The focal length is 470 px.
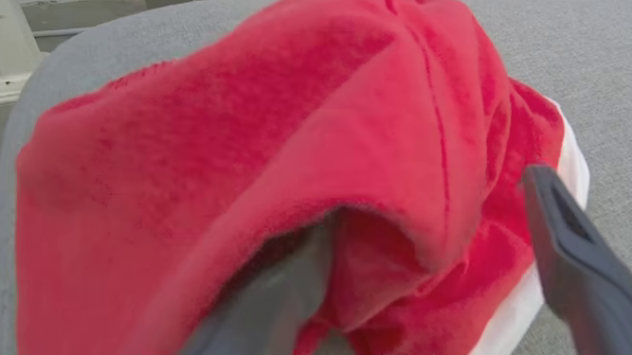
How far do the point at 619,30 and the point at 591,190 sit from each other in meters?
0.137

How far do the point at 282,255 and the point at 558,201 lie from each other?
0.180ft

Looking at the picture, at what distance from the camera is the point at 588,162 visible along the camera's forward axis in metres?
0.173

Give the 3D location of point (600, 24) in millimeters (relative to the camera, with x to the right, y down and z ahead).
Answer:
(165, -90, 241)

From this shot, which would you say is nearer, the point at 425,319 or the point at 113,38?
the point at 425,319

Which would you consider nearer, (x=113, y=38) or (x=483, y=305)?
(x=483, y=305)

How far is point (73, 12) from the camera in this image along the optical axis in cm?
65.5

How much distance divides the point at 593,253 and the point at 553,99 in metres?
0.144

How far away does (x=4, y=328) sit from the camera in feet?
0.514

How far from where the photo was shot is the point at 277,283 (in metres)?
0.082

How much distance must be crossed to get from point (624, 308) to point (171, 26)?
225 millimetres

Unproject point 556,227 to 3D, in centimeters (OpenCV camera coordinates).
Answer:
(4.4, 1.0, 8.1)

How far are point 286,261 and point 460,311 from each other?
0.194ft

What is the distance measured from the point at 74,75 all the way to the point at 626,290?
9.02 inches

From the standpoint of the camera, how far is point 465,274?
12.4 centimetres

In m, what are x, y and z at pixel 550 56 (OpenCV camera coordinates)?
(0.119, -0.062, 0.217)

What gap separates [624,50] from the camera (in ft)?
0.739

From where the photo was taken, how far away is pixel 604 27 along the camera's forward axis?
0.238 metres

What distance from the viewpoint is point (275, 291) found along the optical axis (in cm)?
8.1

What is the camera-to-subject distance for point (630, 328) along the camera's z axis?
0.202 ft
